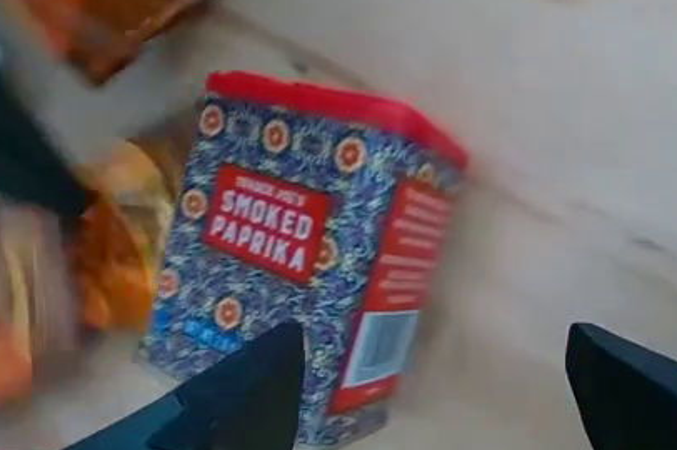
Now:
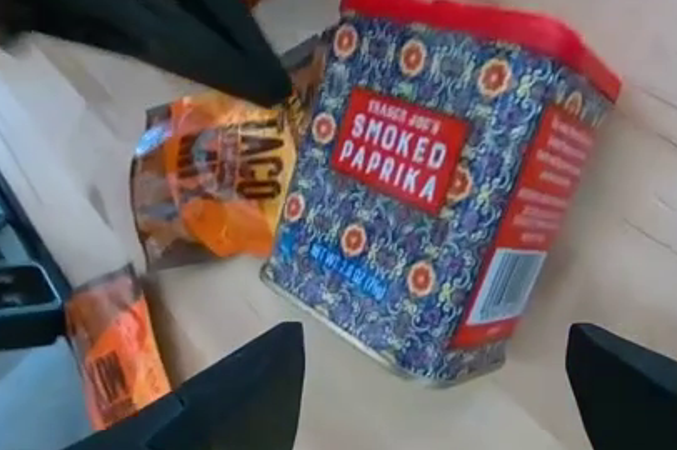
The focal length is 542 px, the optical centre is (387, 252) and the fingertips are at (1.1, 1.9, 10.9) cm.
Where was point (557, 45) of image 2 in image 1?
[405, 125]
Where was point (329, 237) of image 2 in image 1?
[203, 312]
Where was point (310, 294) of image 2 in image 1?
[185, 371]
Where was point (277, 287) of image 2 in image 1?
[151, 367]
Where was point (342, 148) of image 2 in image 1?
[213, 222]
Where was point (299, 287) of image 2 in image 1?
[173, 365]
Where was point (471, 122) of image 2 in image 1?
[331, 196]
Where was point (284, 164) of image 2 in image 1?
[158, 238]
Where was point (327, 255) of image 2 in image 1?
[202, 331]
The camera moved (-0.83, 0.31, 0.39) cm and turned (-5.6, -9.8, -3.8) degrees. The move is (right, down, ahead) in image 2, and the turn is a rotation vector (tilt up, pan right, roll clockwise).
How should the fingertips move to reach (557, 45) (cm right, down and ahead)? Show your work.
Same point in image 1: (405, 125)
Lens distortion: small
With the camera's turn undone = (405, 125) rotated by (5.6, 9.8, 3.8) degrees = (512, 69)
Parallax in x = 512 - 557 = -45 px
Pixels from centre = 512 - 387 = 125 px
Depth = (focal length * move right - pixels from centre * move ahead) / parallax = (542 * (-0.83) - 125 * 0.39) / (-45) = (-449.86 - 48.75) / (-45) = -498.61 / (-45) = 11.1 cm
Right of the camera = (x - centre x) * depth / focal length = (557 - 387) * 11.1 / 542 = 3.5 cm
Down from the camera = (y - centre y) * depth / focal length = (45 - 252) * 11.1 / 542 = -4.2 cm
Offset = (right, down, depth) - fingertips = (3.5, -4.2, 11.1) - (1.1, 1.9, 10.9) = (2.4, -6.1, 0.2) cm
Would closing now pinch that exact spot? no
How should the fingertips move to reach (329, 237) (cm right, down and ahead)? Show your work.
Same point in image 1: (203, 312)
Lens distortion: small
With the camera's turn undone = (203, 312) rotated by (5.6, 9.8, 3.8) degrees = (301, 249)
Parallax in x = 301 - 329 = -28 px
Pixels from centre = 301 - 387 = -86 px
Depth = (focal length * move right - pixels from centre * move ahead) / parallax = (542 * (-0.83) - (-86) * 0.39) / (-28) = (-449.86 - (-33.54)) / (-28) = -416.32 / (-28) = 14.9 cm
Right of the camera = (x - centre x) * depth / focal length = (329 - 387) * 14.9 / 542 = -1.6 cm
Down from the camera = (y - centre y) * depth / focal length = (237 - 252) * 14.9 / 542 = -0.4 cm
Offset = (right, down, depth) - fingertips = (-1.6, -0.4, 14.9) - (1.1, 1.9, 10.9) = (-2.7, -2.3, 4.0) cm
Would closing now pinch that exact spot? no
